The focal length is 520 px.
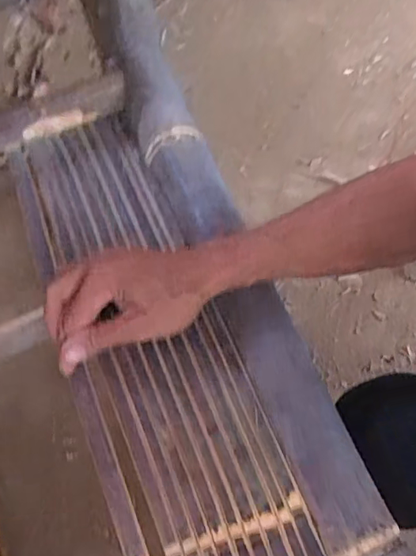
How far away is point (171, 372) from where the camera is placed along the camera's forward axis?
43.5 cm

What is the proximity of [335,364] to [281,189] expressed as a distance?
34.6 centimetres

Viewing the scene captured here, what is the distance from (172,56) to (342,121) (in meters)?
0.37

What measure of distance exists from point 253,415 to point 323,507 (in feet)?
0.30

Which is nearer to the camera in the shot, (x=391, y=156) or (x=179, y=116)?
(x=179, y=116)

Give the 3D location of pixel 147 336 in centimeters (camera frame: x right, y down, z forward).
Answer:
(-4.8, 5.0, 43.0)

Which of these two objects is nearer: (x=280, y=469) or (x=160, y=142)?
(x=280, y=469)

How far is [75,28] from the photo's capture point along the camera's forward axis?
1149mm

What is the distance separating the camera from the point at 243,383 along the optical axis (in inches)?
16.89

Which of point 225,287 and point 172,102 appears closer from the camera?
point 225,287

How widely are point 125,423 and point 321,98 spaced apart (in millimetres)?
827

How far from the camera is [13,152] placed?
617 mm

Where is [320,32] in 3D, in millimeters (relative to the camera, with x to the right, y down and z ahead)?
(233, -482, 1115)

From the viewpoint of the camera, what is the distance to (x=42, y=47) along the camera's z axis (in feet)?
3.82

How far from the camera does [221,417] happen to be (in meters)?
0.42

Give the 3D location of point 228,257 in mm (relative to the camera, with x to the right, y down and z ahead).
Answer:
(18, -14, 434)

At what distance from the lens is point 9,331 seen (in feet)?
1.65

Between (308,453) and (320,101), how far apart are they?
816 millimetres

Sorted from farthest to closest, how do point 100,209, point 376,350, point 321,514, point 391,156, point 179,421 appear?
point 391,156, point 376,350, point 100,209, point 179,421, point 321,514

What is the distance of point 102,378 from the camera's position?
43.0 cm

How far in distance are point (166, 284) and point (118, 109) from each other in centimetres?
27.3

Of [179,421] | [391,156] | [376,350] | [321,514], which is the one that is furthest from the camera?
[391,156]

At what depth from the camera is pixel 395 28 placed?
1112mm
